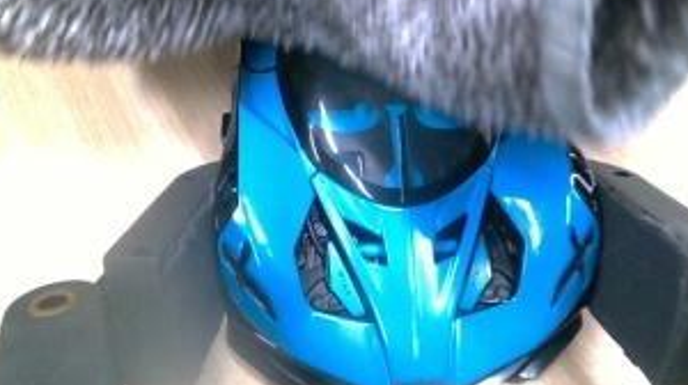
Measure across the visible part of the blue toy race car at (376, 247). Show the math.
True span ≈ 5.8 cm
Opposite edges: (217, 190), (579, 320)
Span in pixels = √((579 − 217)² + (320 − 190)²) = 385 px
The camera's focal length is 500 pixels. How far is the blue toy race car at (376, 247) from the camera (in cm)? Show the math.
Depth = focal length × true span / span in pixels = 500 × 5.8 / 385 = 7.5 cm
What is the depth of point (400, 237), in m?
0.072
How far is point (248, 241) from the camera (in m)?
0.072
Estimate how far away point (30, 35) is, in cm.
8.2
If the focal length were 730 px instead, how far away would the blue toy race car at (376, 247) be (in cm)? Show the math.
Depth = focal length × true span / span in pixels = 730 × 5.8 / 385 = 11.0 cm
